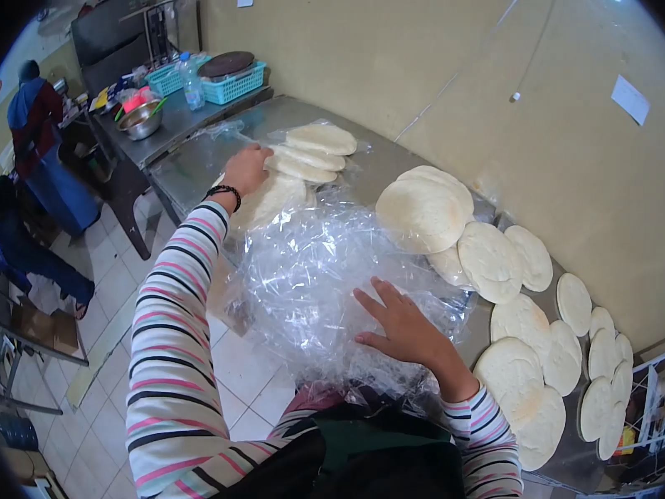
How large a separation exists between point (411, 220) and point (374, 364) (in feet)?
1.00

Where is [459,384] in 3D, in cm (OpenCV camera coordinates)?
(16.1, 17.2, 26.4)

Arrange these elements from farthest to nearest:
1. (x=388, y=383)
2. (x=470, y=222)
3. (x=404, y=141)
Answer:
(x=404, y=141) → (x=470, y=222) → (x=388, y=383)

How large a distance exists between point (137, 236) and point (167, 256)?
41.44 inches

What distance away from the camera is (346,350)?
370 mm

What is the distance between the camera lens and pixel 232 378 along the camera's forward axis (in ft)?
3.06

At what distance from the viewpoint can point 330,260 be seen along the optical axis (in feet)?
1.41

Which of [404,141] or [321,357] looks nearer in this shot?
[321,357]

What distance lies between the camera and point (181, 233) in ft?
0.96

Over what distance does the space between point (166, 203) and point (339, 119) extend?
66.6cm

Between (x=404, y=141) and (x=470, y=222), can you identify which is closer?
(x=470, y=222)

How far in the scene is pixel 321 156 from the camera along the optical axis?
57.0cm

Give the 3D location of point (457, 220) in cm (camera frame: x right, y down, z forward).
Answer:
(27.0, -6.5, 50.6)

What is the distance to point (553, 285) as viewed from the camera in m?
0.53

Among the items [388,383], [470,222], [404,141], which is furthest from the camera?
[404,141]

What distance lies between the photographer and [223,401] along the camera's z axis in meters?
0.88

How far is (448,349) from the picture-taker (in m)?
0.29

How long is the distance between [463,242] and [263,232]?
41.6 centimetres

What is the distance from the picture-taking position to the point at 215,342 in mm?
1011

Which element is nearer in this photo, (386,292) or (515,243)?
(386,292)

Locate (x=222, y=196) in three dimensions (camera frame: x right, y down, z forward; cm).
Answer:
(-16.0, -7.7, 34.4)

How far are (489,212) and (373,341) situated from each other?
1.793 feet

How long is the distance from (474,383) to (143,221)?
5.643 feet
